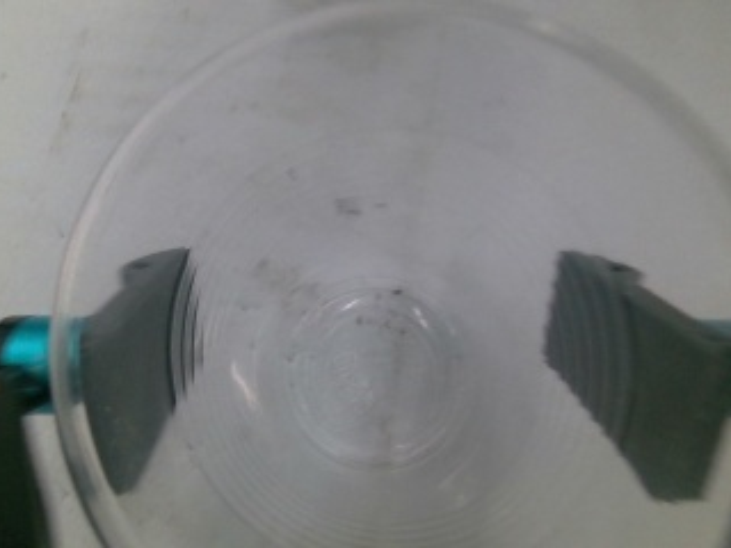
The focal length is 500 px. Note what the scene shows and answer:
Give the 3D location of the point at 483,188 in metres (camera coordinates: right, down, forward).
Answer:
(0.035, -0.026, 0.154)

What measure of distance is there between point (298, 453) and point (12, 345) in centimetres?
7.8

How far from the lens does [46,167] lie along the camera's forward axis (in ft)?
0.499

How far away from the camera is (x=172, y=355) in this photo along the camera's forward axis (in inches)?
5.28

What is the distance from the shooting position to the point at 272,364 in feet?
0.451

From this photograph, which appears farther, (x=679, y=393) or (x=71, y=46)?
(x=71, y=46)

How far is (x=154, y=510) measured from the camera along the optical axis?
0.126 meters

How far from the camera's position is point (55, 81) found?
16.1cm

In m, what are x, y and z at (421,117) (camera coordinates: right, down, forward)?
(0.018, -0.050, 0.160)

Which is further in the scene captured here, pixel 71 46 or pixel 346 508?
pixel 71 46

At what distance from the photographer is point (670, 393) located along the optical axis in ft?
0.249

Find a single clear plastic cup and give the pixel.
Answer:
(414, 309)

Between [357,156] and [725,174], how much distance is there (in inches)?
4.37

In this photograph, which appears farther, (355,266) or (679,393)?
(355,266)

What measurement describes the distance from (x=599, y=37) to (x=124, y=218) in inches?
6.51

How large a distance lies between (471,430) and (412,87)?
4.22 inches

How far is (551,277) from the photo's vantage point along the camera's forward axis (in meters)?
0.147

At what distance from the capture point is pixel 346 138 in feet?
0.516
